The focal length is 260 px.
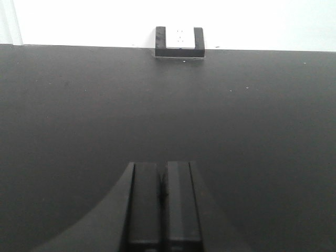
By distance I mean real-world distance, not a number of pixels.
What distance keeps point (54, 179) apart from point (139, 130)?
0.487 ft

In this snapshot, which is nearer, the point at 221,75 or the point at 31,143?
the point at 31,143

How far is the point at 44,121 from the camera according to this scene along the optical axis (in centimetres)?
43.1

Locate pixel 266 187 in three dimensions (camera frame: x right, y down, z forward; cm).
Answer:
(12.6, 9.0, 31.5)

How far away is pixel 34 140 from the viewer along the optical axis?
384 mm

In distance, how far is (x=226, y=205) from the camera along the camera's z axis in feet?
0.946

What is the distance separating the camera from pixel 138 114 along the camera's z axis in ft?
1.527

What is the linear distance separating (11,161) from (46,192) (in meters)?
0.083

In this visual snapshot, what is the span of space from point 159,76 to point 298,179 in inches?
15.38

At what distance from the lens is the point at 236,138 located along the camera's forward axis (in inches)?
16.00

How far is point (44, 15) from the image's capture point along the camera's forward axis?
2.594 feet

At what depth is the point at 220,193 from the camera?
30.5cm

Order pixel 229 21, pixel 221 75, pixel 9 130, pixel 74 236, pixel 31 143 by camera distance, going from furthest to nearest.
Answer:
pixel 229 21 → pixel 221 75 → pixel 9 130 → pixel 31 143 → pixel 74 236

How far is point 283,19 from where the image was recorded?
805 millimetres

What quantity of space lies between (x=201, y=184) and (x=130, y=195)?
2.8cm

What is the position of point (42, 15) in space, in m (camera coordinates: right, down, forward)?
(-0.366, -0.301, 0.791)

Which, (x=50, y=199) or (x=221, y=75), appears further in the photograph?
(x=221, y=75)
